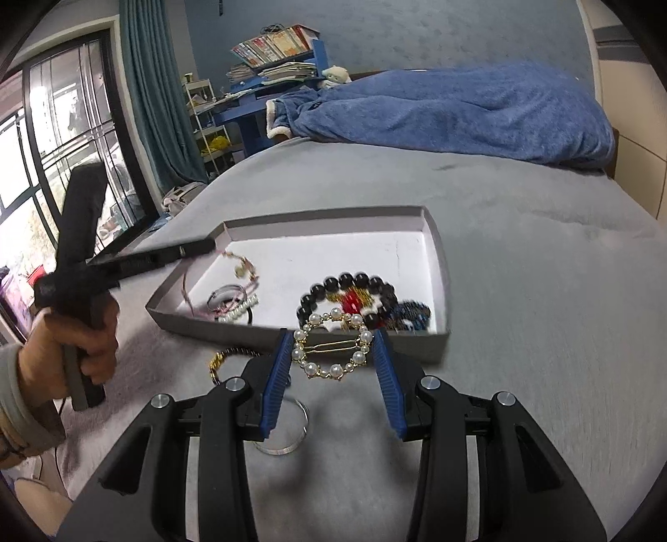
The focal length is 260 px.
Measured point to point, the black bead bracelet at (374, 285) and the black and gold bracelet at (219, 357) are 0.156 m apart.
